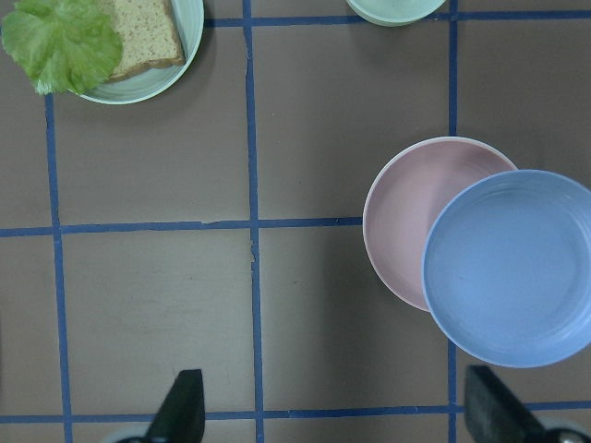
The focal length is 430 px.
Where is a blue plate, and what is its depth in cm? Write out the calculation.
Position in the image: (508, 254)
Edges: (506, 172), (506, 365)
Size in pixels = 365 - 172 = 193 px
Physical size ≈ 19.6 cm
Depth = focal length × physical size / size in pixels = 430 × 19.6 / 193 = 43.7 cm
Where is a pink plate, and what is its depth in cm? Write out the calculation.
Position in the image: (429, 173)
Edges: (380, 278), (467, 138)
Size in pixels = √((467 - 380)² + (278 - 138)²) = 165 px
Physical size ≈ 19.0 cm
Depth = focal length × physical size / size in pixels = 430 × 19.0 / 165 = 49.5 cm
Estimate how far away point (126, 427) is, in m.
0.544
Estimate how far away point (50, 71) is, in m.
0.474
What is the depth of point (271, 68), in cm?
51.5
